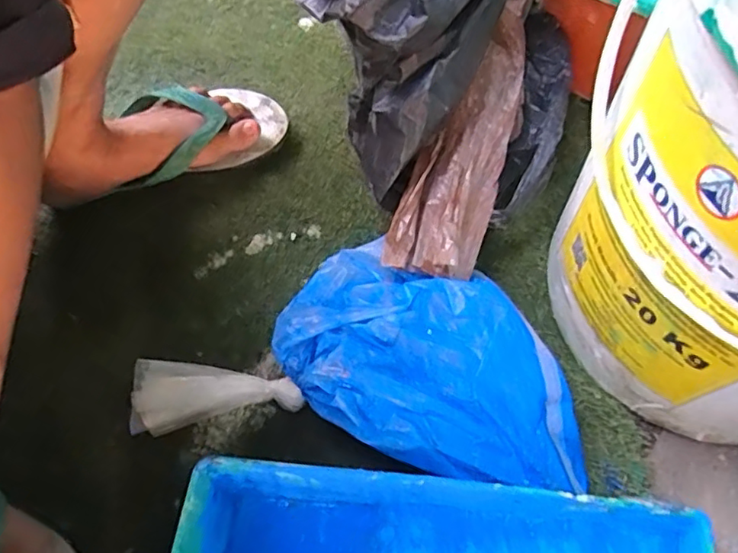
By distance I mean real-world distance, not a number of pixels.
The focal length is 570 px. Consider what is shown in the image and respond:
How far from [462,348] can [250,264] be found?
21.5 centimetres

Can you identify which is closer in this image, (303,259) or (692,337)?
(692,337)

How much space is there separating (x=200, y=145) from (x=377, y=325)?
0.845 ft

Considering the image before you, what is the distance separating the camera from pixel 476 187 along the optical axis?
18.61 inches

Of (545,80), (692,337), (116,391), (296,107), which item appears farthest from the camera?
(296,107)

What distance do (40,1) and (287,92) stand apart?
13.86 inches

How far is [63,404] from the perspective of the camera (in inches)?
18.32

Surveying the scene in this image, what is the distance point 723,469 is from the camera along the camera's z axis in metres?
0.44

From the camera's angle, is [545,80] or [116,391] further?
[545,80]

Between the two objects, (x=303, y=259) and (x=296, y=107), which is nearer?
(x=303, y=259)

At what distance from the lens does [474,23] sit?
42.1 cm

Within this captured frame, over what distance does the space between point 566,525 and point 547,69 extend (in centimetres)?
38.3

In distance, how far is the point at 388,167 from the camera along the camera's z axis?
0.45 meters

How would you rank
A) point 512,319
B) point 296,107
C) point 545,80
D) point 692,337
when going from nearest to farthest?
point 692,337 < point 512,319 < point 545,80 < point 296,107

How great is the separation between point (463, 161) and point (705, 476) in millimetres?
314

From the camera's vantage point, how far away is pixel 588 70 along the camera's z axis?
559mm

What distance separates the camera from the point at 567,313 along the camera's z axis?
46.2cm

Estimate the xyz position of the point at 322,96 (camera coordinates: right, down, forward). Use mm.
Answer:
(-49, -191, 610)

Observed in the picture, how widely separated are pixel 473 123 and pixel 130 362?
353 mm

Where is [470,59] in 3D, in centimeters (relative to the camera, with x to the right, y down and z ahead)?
(7.7, -16.5, 43.5)

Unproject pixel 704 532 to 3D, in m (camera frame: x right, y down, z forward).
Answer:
(0.214, 0.164, 0.360)

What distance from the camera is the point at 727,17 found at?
20.5 cm

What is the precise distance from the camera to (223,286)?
1.710 ft
